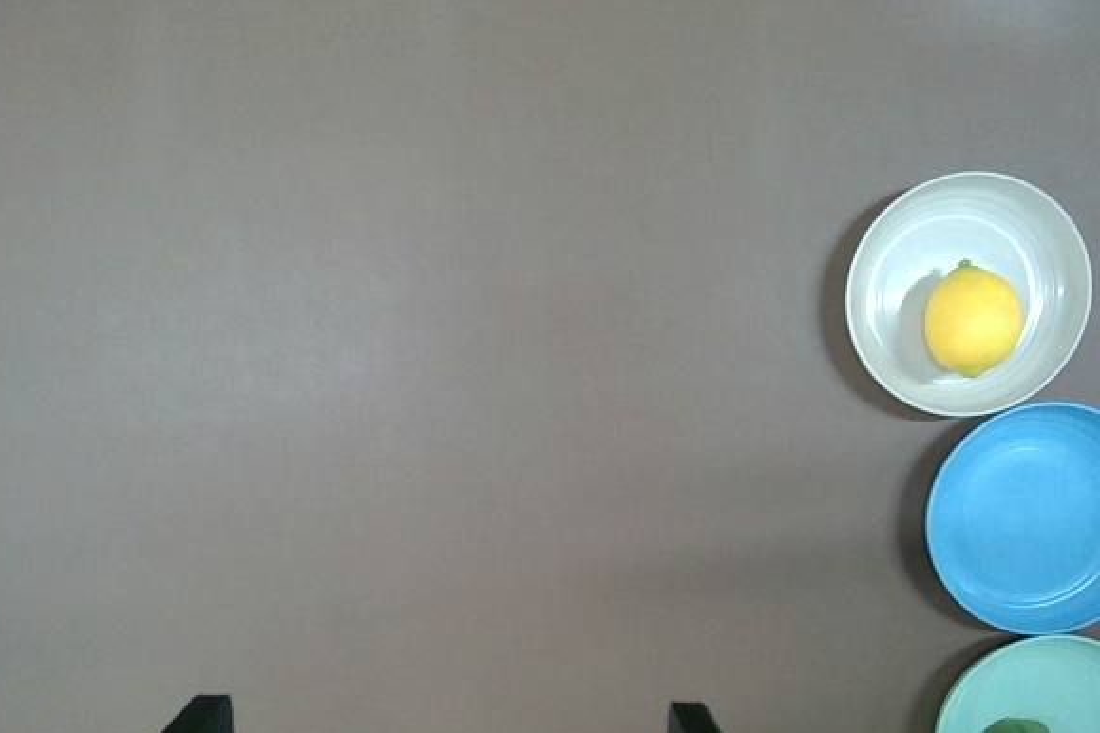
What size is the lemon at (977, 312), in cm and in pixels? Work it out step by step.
Real span ≈ 8.2 cm
Edge pixels: (949, 369), (996, 274)
Span in the image = √((996 - 949)² + (369 - 274)²) = 106 px
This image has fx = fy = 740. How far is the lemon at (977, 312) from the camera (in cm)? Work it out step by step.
Depth = focal length · real span / span in the image = 740 · 8.2 / 106 = 57.2 cm
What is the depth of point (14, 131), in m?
0.628
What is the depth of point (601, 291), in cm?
63.2
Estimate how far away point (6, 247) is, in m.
0.638
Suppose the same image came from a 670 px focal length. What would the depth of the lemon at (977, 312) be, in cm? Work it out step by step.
Depth = focal length · real span / span in the image = 670 · 8.2 / 106 = 51.8 cm
